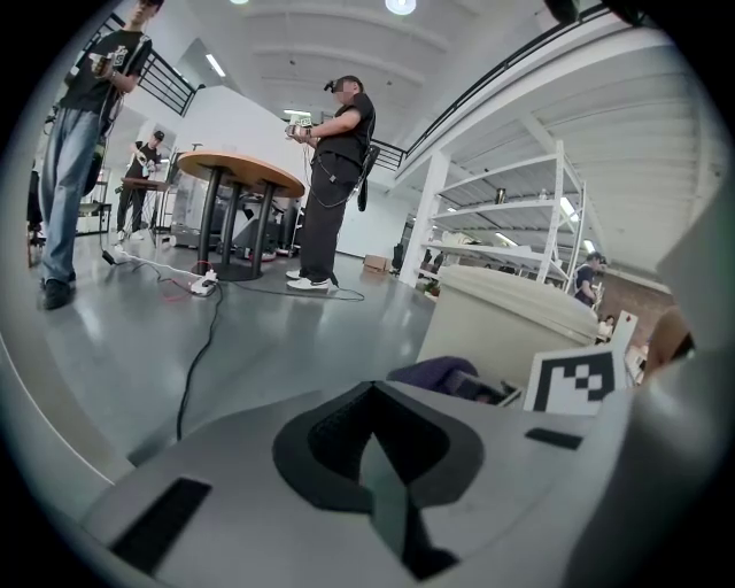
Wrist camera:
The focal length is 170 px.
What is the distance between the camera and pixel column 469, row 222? 204.7 centimetres
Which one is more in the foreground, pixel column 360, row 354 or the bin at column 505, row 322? the bin at column 505, row 322
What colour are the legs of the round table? Black
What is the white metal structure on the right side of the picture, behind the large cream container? It is a shelving rack with several shelves.
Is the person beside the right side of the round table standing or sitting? The person is standing.
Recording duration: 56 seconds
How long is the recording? 56 seconds
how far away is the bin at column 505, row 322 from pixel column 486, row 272 8.1 centimetres
